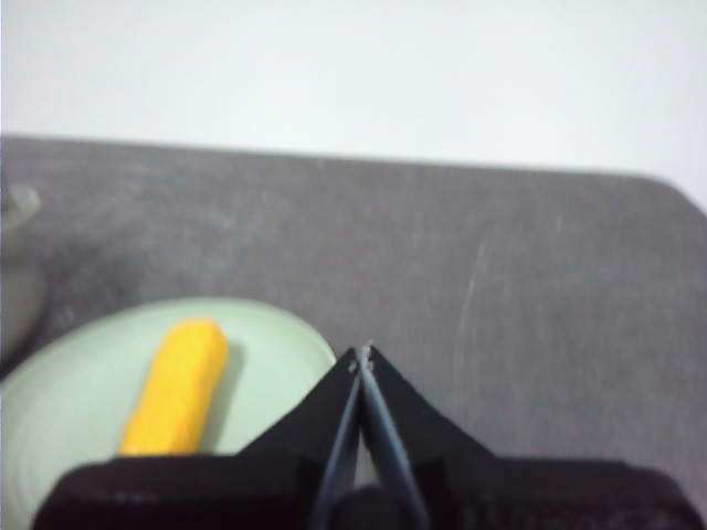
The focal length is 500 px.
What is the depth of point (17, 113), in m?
0.852
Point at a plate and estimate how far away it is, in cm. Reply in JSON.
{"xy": [67, 409], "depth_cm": 31.0}
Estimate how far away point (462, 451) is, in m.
0.081
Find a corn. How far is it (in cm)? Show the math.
Location: (176, 385)
Opposite edges: (145, 380), (210, 402)
Apparent size = √((210 - 145)² + (402 - 380)²) = 69 px
Physical size ≈ 3.9 cm
Depth = focal length · physical size / apparent size = 500 · 3.9 / 69 = 28.3 cm
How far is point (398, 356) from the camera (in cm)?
36.9
